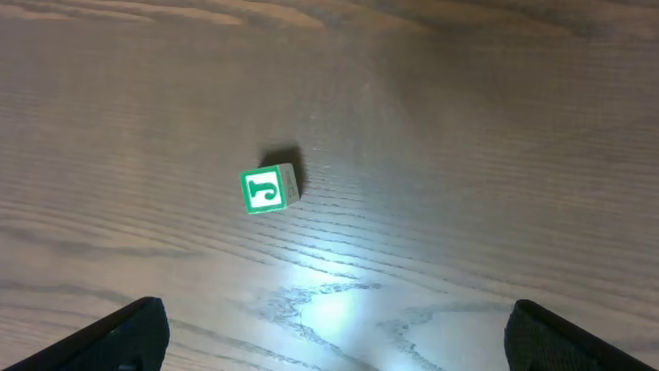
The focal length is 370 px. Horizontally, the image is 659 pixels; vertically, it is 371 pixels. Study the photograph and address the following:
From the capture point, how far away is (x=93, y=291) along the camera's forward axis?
0.326m

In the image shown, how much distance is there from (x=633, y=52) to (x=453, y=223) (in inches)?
5.97

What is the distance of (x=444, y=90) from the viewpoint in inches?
9.83

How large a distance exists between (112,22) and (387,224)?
269 mm

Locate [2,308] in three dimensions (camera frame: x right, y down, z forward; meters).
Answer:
(-0.310, 0.117, 0.350)

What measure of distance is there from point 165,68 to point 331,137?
0.143 meters

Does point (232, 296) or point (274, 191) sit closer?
point (274, 191)

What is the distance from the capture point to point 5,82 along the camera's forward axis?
32.0 centimetres

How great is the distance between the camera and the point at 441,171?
255 millimetres

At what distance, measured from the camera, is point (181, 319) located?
0.311 metres

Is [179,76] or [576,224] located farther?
[179,76]

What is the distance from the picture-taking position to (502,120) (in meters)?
0.244

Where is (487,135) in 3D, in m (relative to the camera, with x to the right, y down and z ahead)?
(0.106, -0.033, 0.247)

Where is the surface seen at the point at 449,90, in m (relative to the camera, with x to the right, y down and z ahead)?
(0.081, -0.064, 0.249)

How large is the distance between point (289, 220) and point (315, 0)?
16.0 centimetres

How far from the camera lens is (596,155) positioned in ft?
0.768

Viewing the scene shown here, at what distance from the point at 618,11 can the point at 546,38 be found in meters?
0.042

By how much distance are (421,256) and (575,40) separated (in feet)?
0.563

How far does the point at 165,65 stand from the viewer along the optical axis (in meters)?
0.289

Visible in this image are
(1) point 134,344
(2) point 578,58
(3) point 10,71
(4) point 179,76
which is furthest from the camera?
(3) point 10,71

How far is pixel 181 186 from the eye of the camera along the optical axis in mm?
297

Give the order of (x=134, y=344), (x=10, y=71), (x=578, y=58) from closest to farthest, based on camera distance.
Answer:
(x=134, y=344)
(x=578, y=58)
(x=10, y=71)

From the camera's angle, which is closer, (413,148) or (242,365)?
(413,148)
